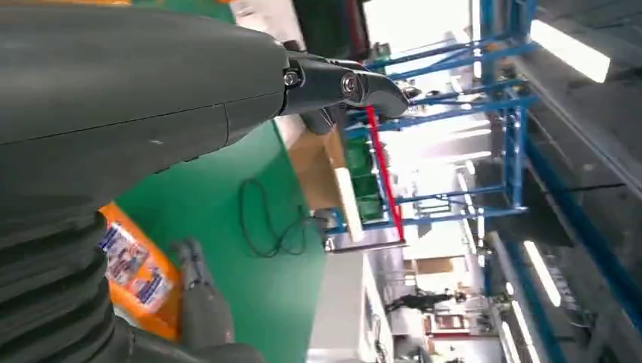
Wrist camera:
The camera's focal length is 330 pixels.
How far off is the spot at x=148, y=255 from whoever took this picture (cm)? 35.9 cm
